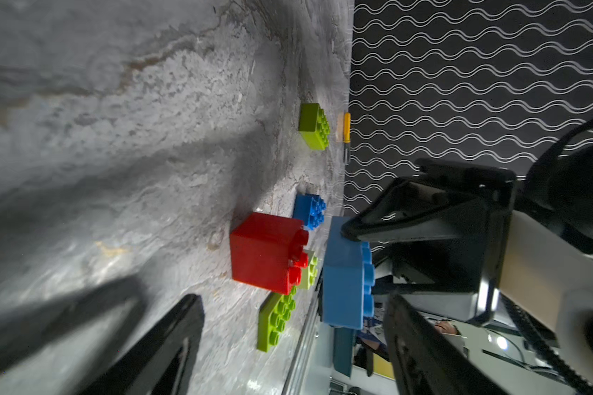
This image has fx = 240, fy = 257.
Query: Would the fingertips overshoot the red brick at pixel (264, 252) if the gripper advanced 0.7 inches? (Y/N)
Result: N
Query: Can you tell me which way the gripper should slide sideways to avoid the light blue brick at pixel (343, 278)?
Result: left
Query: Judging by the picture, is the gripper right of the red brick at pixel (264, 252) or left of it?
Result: right
